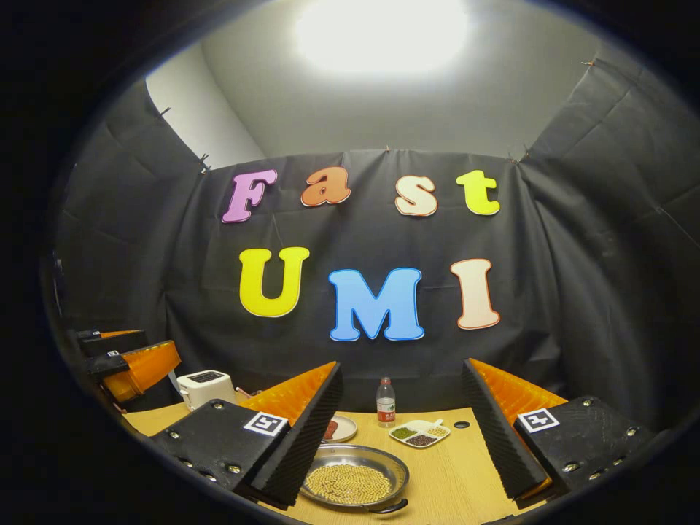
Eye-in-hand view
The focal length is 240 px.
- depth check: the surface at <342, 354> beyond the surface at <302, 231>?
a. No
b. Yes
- a. No
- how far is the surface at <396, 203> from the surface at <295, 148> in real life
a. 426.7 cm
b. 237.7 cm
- b. 237.7 cm
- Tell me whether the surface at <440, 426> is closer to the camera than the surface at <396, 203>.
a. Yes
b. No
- a. Yes
